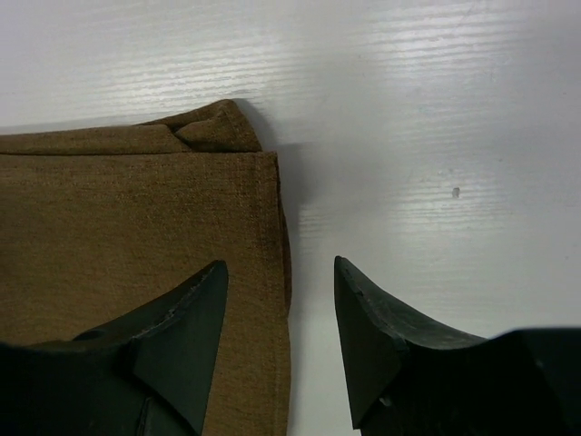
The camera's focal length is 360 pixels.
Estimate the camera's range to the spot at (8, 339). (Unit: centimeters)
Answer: approximately 26.1 cm
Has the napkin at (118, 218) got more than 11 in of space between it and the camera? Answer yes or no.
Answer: no
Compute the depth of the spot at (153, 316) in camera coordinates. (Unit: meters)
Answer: approximately 0.087 m
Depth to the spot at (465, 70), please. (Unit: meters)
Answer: approximately 0.164 m
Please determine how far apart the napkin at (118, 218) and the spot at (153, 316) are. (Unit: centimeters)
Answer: approximately 13.7 cm
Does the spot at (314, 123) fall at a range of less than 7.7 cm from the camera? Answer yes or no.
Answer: no
